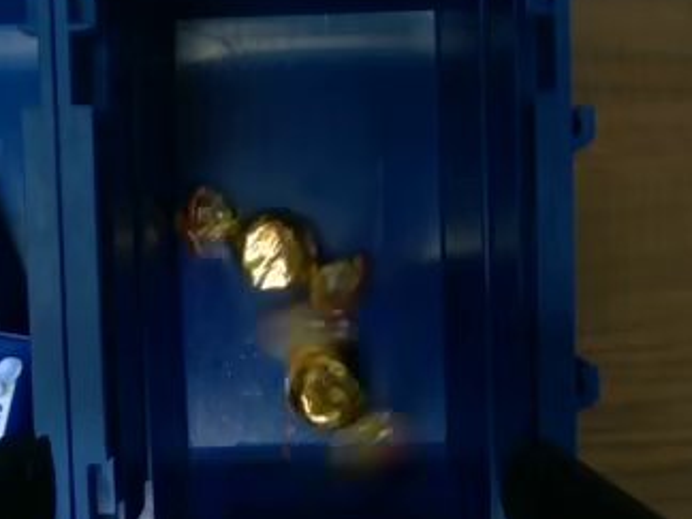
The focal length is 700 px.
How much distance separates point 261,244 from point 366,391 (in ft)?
0.186

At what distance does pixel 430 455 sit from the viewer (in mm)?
219

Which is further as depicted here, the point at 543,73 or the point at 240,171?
the point at 240,171

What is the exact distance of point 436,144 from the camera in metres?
0.214

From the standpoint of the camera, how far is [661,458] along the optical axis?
23.0 cm

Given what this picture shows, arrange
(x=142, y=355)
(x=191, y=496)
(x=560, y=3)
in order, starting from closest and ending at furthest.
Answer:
(x=560, y=3), (x=142, y=355), (x=191, y=496)

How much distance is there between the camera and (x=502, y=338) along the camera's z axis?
6.42 inches

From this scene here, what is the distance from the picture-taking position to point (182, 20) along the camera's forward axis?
0.205 metres

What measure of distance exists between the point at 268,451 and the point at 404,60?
12.6cm

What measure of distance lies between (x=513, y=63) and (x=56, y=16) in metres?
0.092

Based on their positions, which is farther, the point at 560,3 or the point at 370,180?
the point at 370,180

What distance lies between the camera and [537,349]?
0.460ft

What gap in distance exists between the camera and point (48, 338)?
13.1 centimetres

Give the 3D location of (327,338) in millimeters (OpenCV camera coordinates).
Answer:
(-6, 24, 215)

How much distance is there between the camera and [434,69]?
8.35 inches

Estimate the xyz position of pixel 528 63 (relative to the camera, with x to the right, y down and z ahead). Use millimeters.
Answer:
(36, -39, 139)

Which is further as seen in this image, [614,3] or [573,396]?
[614,3]

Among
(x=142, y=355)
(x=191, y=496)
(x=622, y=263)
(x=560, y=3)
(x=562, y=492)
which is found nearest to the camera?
(x=562, y=492)

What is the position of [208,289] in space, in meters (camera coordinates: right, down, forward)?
(-0.042, 0.009, 0.210)

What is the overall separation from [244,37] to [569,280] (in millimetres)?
123

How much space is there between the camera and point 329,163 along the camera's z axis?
21.2 centimetres
